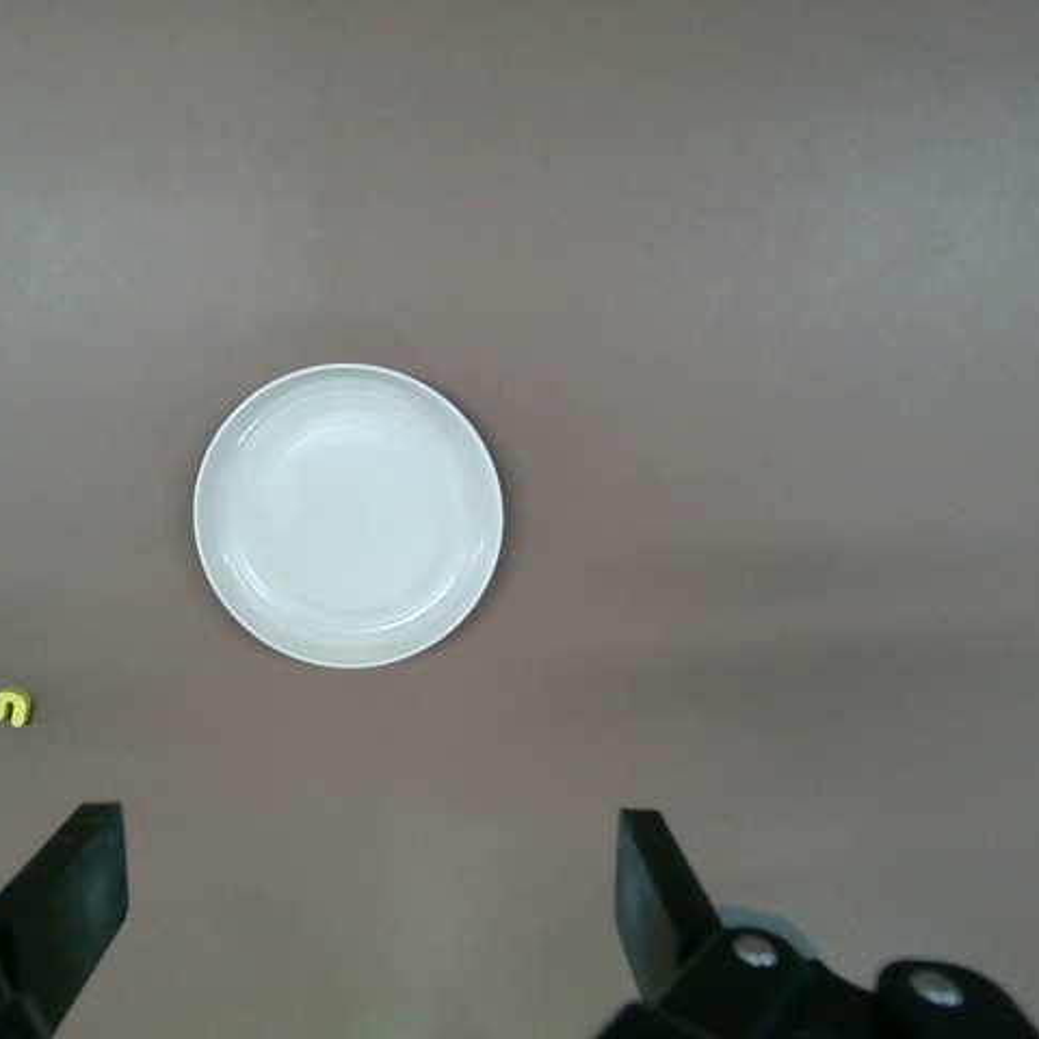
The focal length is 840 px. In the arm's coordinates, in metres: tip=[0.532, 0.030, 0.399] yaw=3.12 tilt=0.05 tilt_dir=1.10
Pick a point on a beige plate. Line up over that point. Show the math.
Beige plate: at (347, 514)
Spot straight below the gripper: (423, 519)
Offset right in the image ≈ -0.050 m
Offset up in the image ≈ 0.004 m
Image right, in the arm's axes = (cos(yaw), sin(yaw)) = (cos(3.12), sin(3.12)) = (-1.000, 0.022)
Image up, in the arm's axes = (-sin(yaw), cos(yaw)) = (-0.022, -1.000)
Move = offset right * image right + offset up * image up = -0.050 * (-1.000, 0.022) + 0.004 * (-0.022, -1.000) = (0.050, -0.005) m
Goal = tip + move = (0.532, 0.030) + (0.050, -0.005) = (0.582, 0.025) m
Length of the move = sqrt(0.050^2 + (-0.005)^2) = 0.050 m
Lined up before moving (within 0.02 m)? 0.050 >= 0.02, so no
